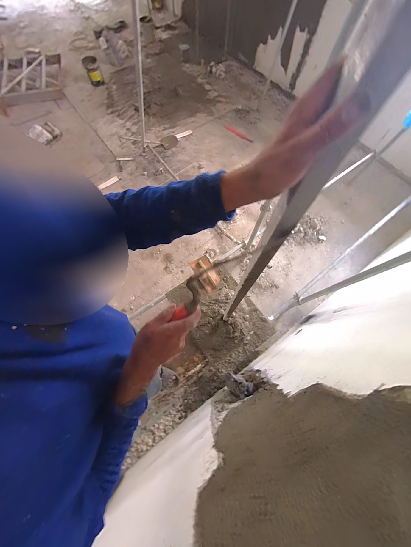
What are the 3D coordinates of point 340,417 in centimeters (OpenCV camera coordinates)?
(45.2, 48.3, 63.4)

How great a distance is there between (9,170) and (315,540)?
2.753 ft

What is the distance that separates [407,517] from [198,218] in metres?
0.658

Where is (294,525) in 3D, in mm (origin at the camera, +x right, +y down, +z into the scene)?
(213, 604, 452)

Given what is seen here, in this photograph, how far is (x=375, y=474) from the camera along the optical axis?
0.436 m

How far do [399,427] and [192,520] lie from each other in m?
0.743

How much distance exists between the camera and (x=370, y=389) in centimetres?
65.6

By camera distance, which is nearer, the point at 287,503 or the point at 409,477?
the point at 409,477

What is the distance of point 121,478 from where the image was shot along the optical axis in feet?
4.852

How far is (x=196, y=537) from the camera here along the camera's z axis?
1.952 ft

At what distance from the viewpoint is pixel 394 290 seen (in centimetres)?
119.8

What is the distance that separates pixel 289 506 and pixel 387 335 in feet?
2.555

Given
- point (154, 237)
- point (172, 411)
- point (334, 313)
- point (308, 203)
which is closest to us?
point (308, 203)

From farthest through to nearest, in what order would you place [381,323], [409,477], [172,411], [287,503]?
[172,411] > [381,323] > [287,503] > [409,477]

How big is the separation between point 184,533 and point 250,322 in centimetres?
96.6

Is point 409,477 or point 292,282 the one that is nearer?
point 409,477

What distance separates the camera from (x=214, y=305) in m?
1.353

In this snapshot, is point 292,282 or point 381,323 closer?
point 381,323

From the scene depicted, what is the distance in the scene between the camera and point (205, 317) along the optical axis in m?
1.327

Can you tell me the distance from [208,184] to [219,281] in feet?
3.960

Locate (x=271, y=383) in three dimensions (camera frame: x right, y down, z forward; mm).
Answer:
(424, 707, 1212)

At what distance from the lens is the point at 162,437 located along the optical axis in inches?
66.91

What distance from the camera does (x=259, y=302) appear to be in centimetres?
227.0
